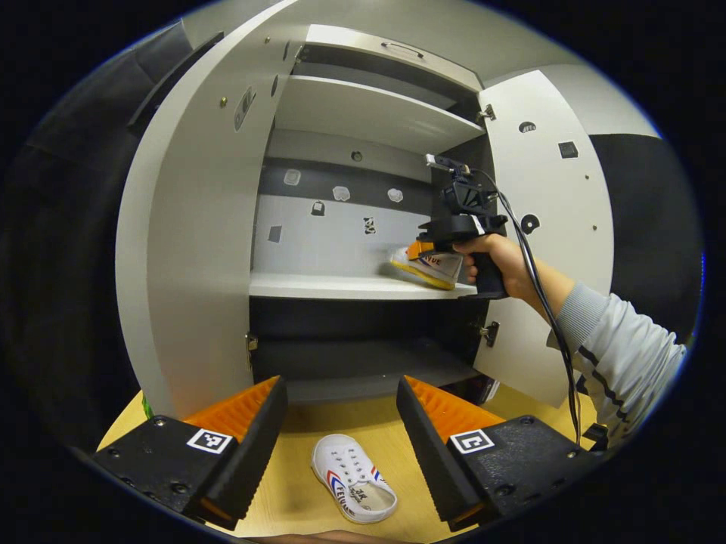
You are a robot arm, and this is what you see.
Q1. How far is the spot at <283, 165> from where the picture was taken?
A1. 20.7 in, roughly.

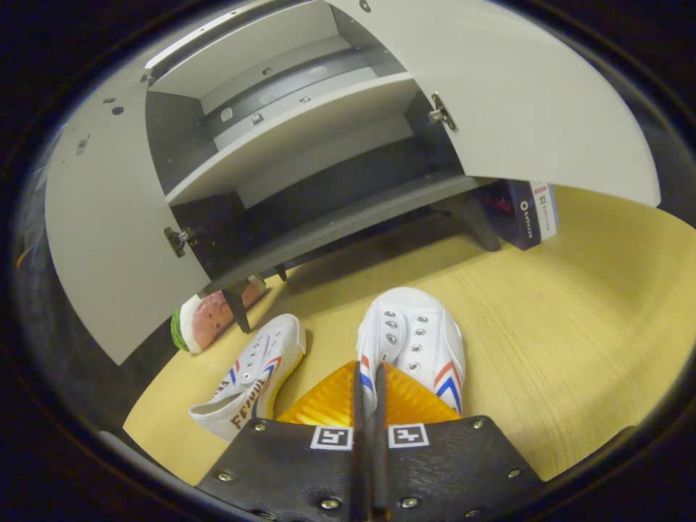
Q2. How far is the dark box at <523, 213> from where the picture was taken?
A2. 9.3 in, roughly.

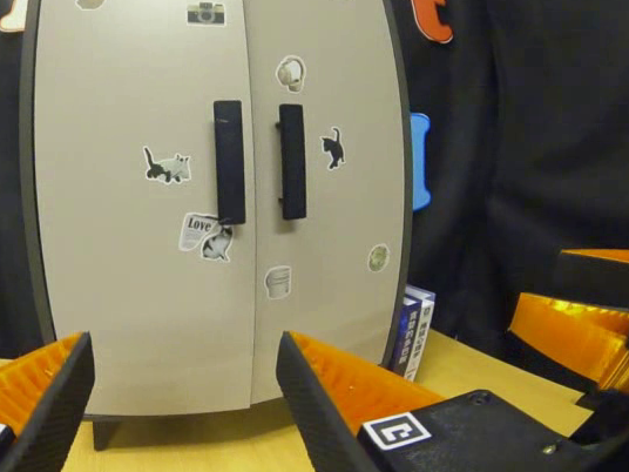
Q3. How far is the spot at <148, 233> from where the picture was taken?
A3. 12.2 in, roughly.

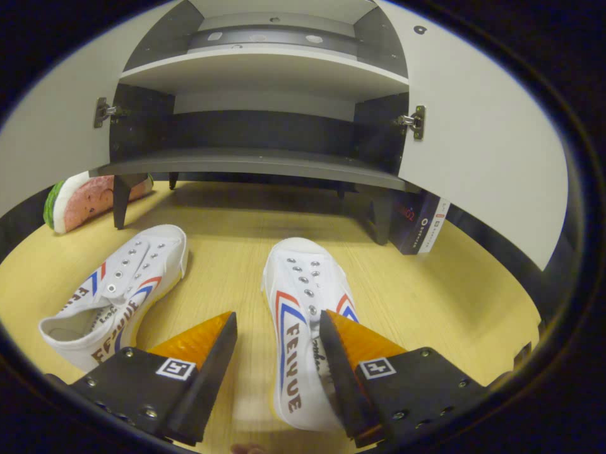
Q4. How far is the dark box at <417, 221> from where the picture was taken?
A4. 11.2 in, roughly.

